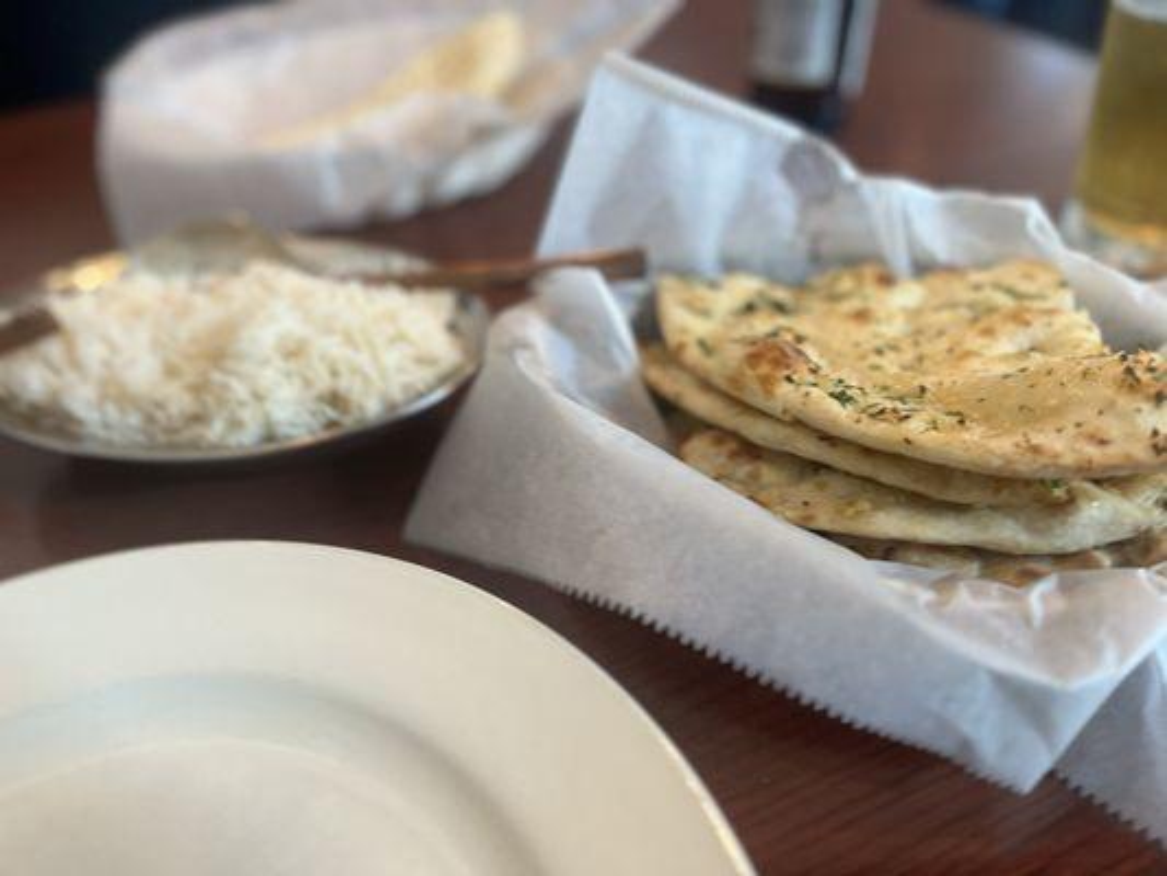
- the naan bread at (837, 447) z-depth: 589mm
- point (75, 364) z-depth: 692mm
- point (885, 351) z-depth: 658mm
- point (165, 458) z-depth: 649mm
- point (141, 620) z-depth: 555mm
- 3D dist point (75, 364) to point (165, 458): 72mm
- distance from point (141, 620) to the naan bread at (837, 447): 230mm
